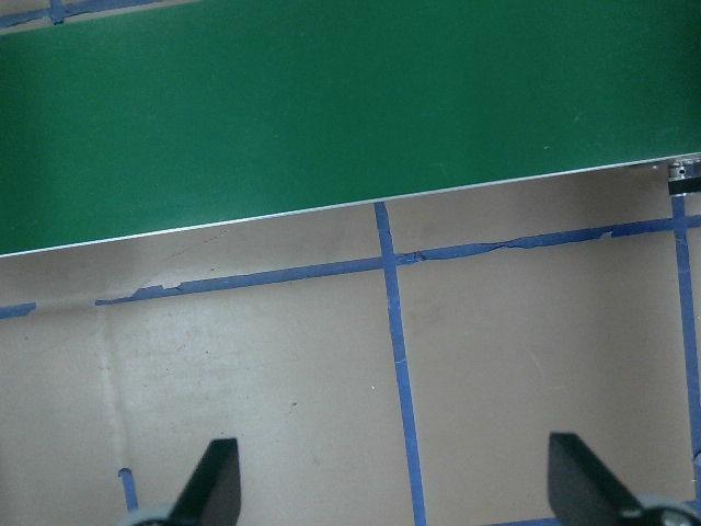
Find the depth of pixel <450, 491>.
Pixel <450, 491> has a depth from the camera of 43.4 centimetres.
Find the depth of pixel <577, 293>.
Pixel <577, 293> has a depth from the camera of 41.9 centimetres.
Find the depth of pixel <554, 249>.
Pixel <554, 249> has a depth from the camera of 41.6 centimetres.
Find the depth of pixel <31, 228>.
Pixel <31, 228> has a depth from the camera of 35.7 centimetres.
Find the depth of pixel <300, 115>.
Pixel <300, 115> has a depth from the camera of 34.7 centimetres.
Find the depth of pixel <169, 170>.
Pixel <169, 170> has a depth from the camera of 35.2 centimetres.
